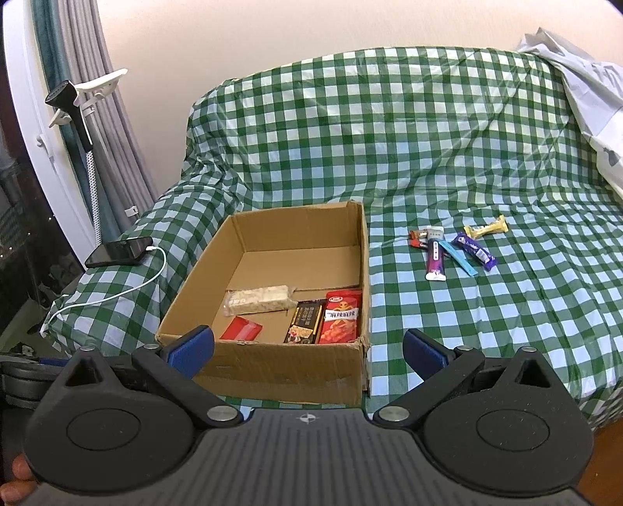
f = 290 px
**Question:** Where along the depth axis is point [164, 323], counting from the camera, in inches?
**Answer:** The camera is 14.1in from point [164, 323].

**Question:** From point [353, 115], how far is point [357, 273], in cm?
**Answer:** It's about 44.1cm.

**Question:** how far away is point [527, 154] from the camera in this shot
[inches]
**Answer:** Approximately 24.3in.

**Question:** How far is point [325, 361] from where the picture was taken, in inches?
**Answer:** I'd estimate 11.9in.

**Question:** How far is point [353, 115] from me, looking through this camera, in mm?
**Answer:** I'd estimate 692mm.

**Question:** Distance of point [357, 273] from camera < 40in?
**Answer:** yes

